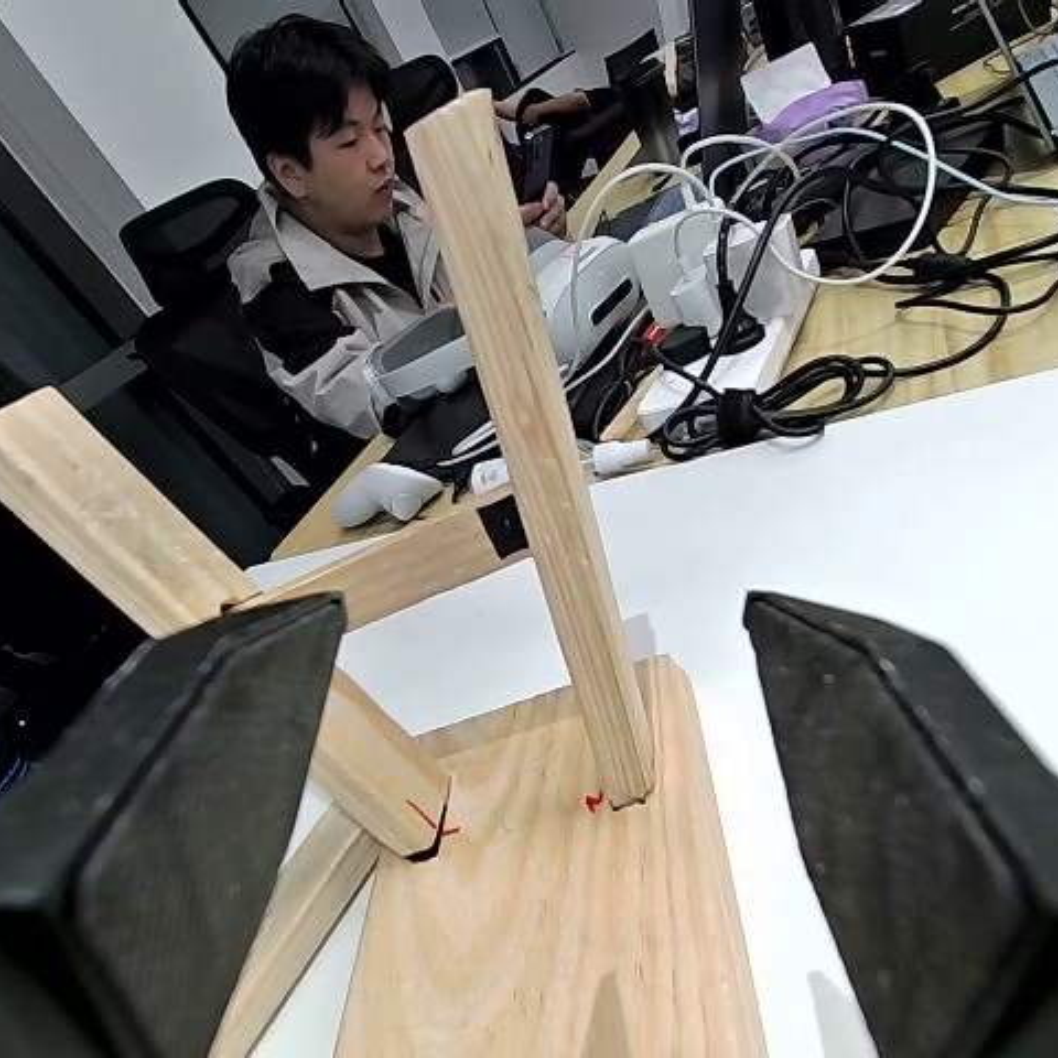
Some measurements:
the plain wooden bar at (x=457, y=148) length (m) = 0.215
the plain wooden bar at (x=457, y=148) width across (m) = 0.020
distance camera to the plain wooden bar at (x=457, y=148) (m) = 0.154
